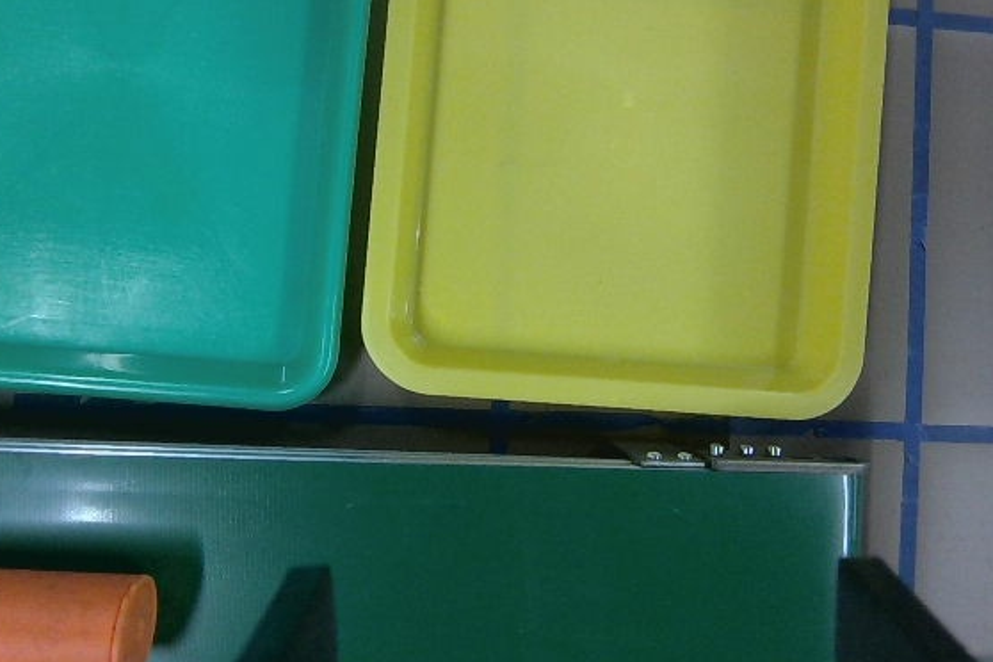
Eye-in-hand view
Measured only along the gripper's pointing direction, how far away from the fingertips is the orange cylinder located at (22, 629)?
6.5 in

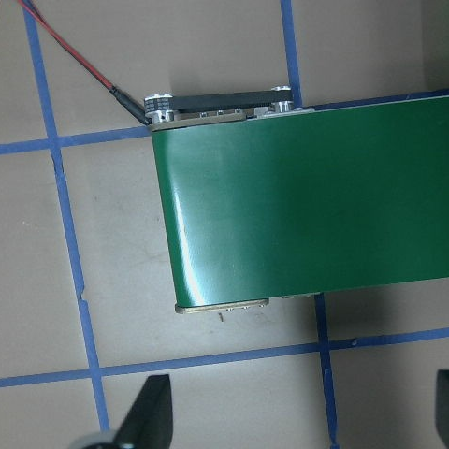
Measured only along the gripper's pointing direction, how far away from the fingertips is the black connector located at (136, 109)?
10.6 in

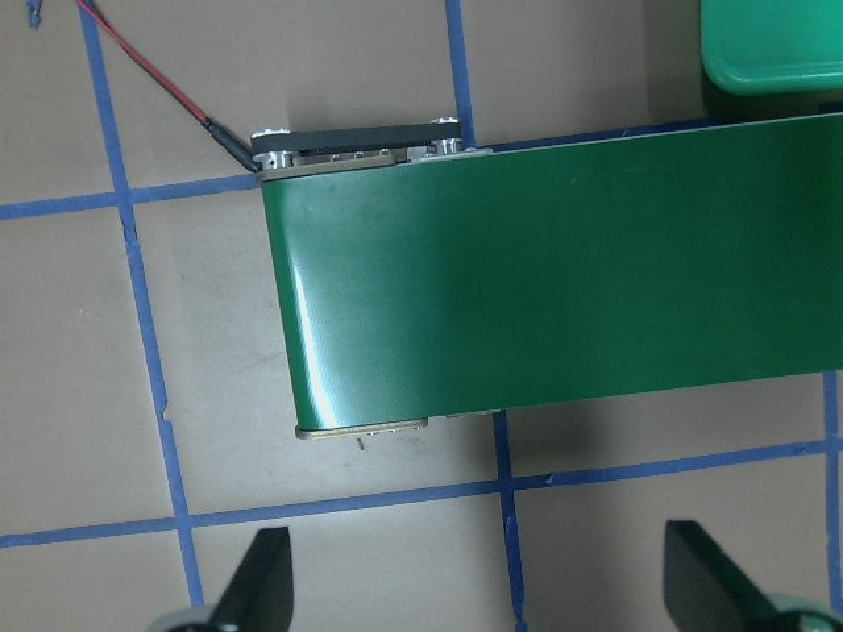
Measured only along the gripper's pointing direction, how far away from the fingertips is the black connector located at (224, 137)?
10.4 in

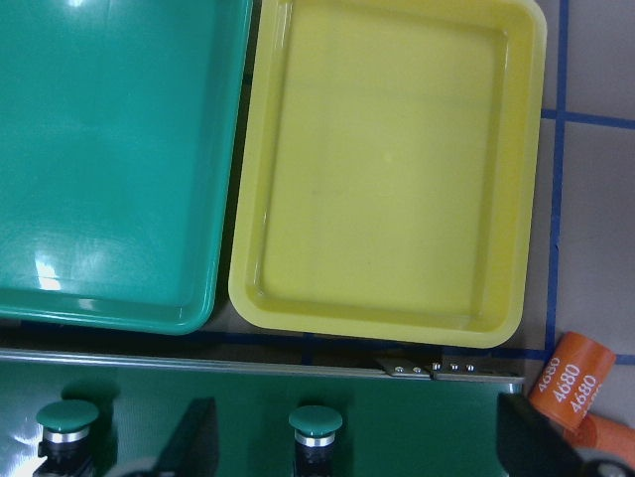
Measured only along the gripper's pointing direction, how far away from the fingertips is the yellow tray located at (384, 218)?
11.0 in

